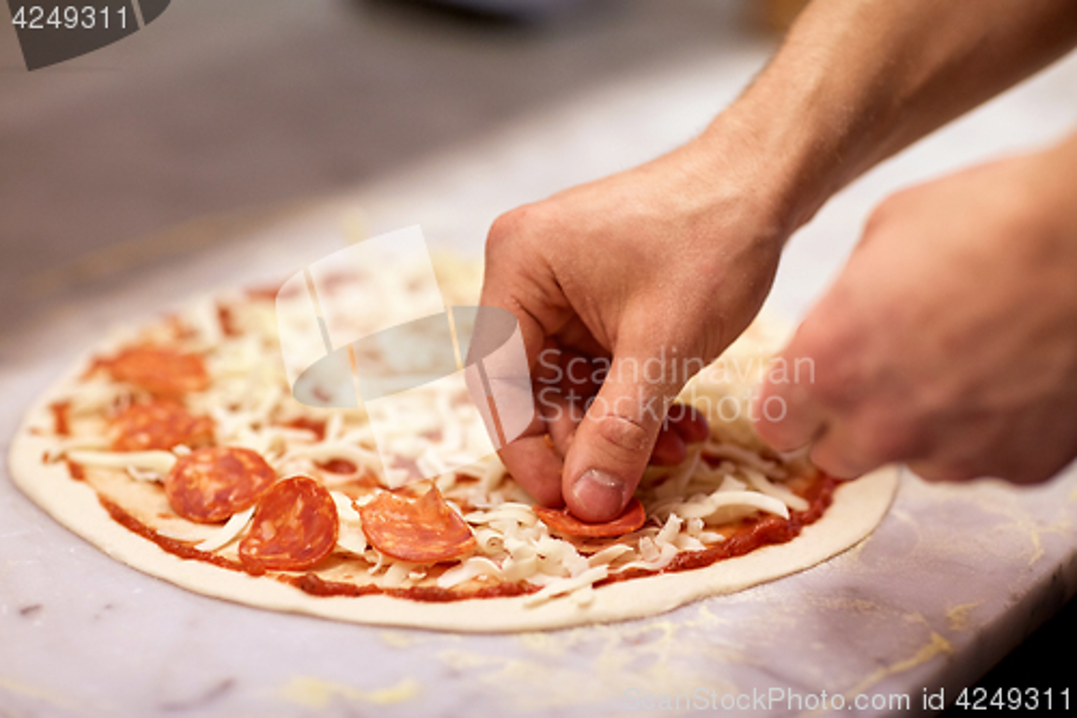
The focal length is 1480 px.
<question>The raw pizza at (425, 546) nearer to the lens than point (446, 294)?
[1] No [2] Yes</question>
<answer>2</answer>
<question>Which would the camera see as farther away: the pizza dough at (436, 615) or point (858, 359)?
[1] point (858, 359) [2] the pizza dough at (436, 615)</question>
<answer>2</answer>
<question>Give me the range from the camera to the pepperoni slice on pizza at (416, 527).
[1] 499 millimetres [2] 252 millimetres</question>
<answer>1</answer>
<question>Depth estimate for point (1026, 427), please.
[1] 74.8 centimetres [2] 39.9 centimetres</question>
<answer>2</answer>
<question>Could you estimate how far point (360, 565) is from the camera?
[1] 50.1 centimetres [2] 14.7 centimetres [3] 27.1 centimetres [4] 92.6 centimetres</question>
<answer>1</answer>
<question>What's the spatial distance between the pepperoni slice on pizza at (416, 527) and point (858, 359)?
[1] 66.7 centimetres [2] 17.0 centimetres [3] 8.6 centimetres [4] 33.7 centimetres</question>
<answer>2</answer>
